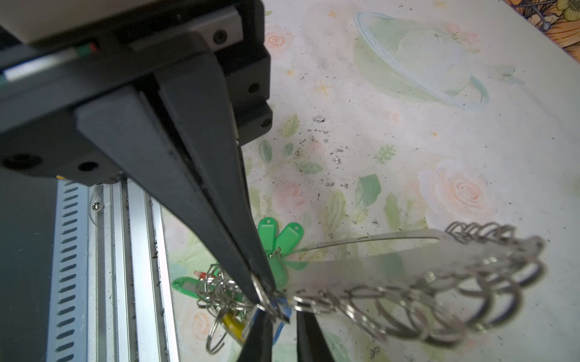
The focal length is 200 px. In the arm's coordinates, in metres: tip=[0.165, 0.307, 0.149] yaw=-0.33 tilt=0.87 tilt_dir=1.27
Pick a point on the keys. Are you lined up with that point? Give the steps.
Keys: at (283, 304)
Going straight down, the gripper lands at: (281, 307)
Error right in the image ≈ 0.001 m
Error up in the image ≈ 0.003 m
Image right, in the arm's axes = (cos(yaw), sin(yaw)) = (cos(-0.33), sin(-0.33)) = (0.946, -0.324)
Image up, in the arm's axes = (-sin(yaw), cos(yaw)) = (0.324, 0.946)
Move = error right · image right + error up · image up = 0.001 · (0.946, -0.324) + 0.003 · (0.324, 0.946) = (0.002, 0.003) m
Goal = tip + move = (0.165, 0.307) + (0.002, 0.003) = (0.167, 0.310) m
Distance to move = √(0.002² + 0.003²) = 0.004 m
Lined up (within 0.02 m)? 0.004 < 0.02, so yes
